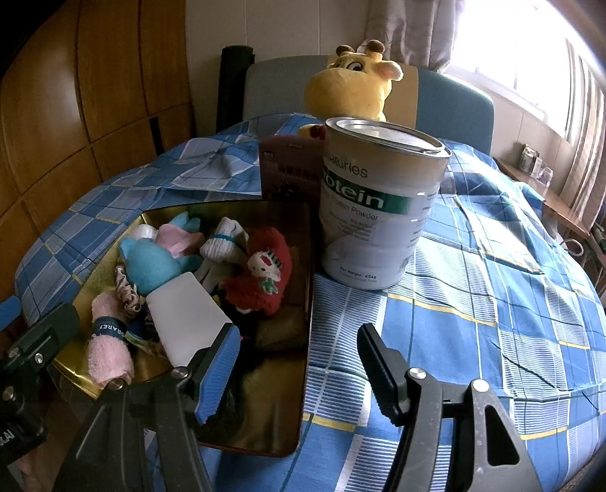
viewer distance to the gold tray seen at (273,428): 15.1 cm
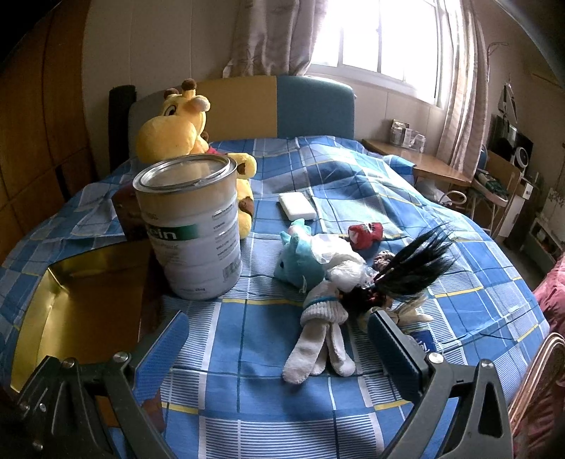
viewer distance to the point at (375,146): 102.2 cm
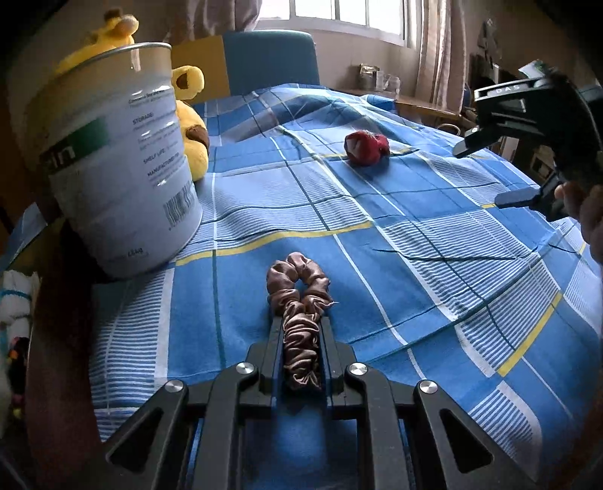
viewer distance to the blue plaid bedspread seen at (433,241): 17.3 cm
